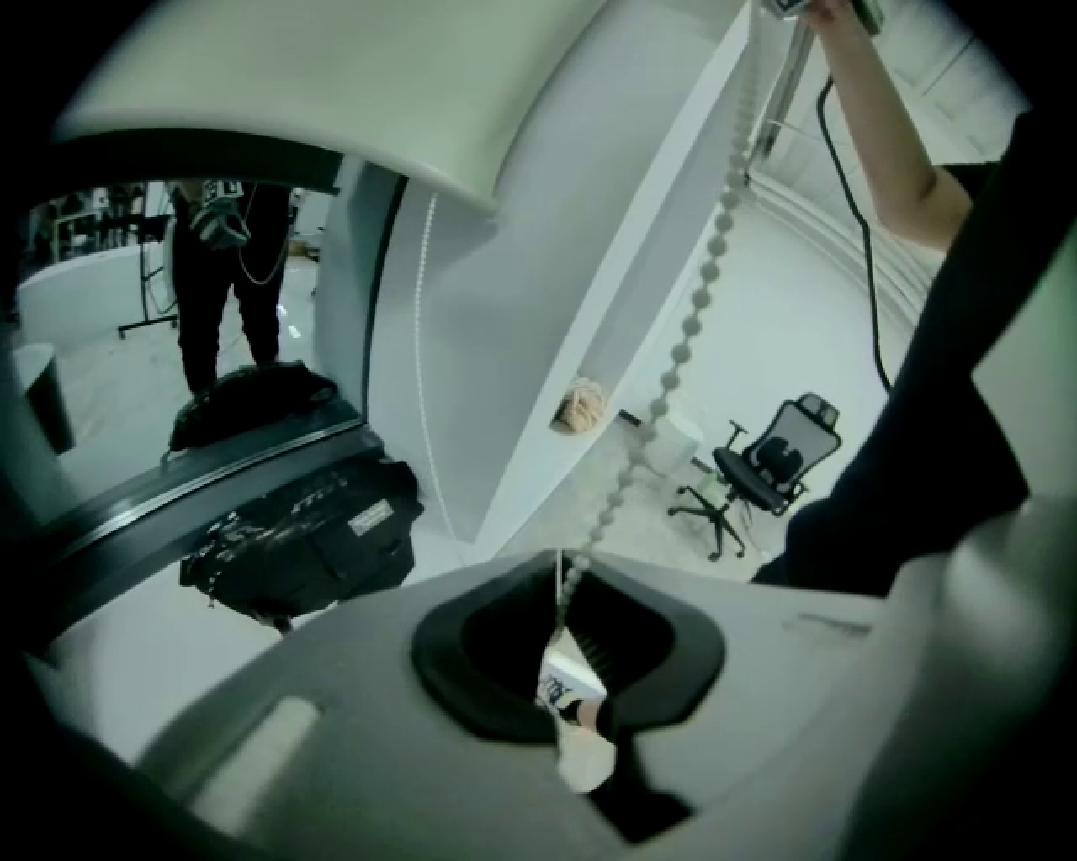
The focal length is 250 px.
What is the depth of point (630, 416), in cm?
262.6
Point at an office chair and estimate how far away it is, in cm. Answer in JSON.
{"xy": [768, 471], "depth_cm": 149.9}
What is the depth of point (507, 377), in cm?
29.1
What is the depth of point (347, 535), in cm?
25.3
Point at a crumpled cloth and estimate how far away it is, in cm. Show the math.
Position in the image: (586, 402)
Edge pixels: (570, 432), (595, 382)
Apparent span = sqrt((595 - 570)**2 + (432 - 382)**2) = 56 px
True span ~ 21.4 cm
Distance = focal length * true span / apparent span = 250 * 21.4 / 56 = 95.5 cm
